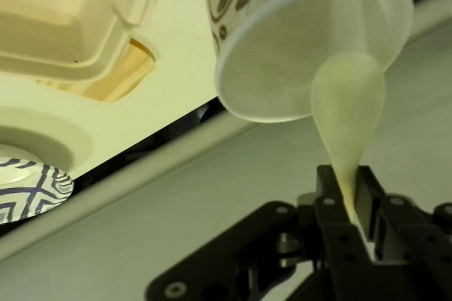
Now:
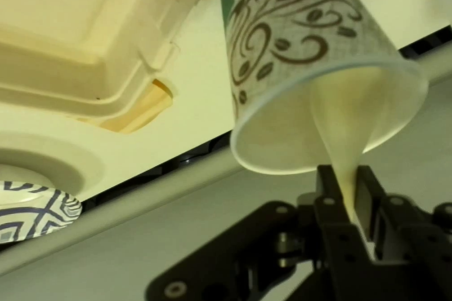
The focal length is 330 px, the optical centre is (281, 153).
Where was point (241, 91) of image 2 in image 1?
[221, 26]
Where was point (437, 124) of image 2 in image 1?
[427, 76]
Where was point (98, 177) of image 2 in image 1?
[87, 152]
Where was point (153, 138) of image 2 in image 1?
[139, 107]
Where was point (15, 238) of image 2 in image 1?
[10, 219]
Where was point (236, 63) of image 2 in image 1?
out of view
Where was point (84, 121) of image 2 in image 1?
[66, 89]
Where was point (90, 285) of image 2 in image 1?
[91, 263]
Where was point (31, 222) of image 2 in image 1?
[24, 202]
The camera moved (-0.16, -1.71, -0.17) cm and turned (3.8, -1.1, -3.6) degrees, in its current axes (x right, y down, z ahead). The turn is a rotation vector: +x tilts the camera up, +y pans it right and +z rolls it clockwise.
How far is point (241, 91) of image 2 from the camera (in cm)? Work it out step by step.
In image 1: (221, 26)
Lens distortion: small
Without the rotation = (221, 26) rotated by (-3.8, 1.1, 3.6) degrees = (236, 48)
Disparity in y = 48 - 91 = -43 px
Pixels from centre = 48 - 153 = -105 px
Depth = (focal length * move down - pixels from centre * move ahead) / disparity = (330 * (-1.71) - (-105) * (-0.17)) / (-43) = (-564.3 - 17.85) / (-43) = -582.15 / (-43) = 13.5 cm
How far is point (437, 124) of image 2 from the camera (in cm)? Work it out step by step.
In image 1: (427, 76)
Lens distortion: small
Without the rotation = (427, 76) rotated by (-3.8, 1.1, 3.6) degrees = (437, 108)
Disparity in y = 108 - 124 = -16 px
Pixels from centre = 108 - 153 = -45 px
Depth = (focal length * move down - pixels from centre * move ahead) / disparity = (330 * (-1.71) - (-45) * (-0.17)) / (-16) = (-564.3 - 7.65) / (-16) = -571.95 / (-16) = 35.7 cm
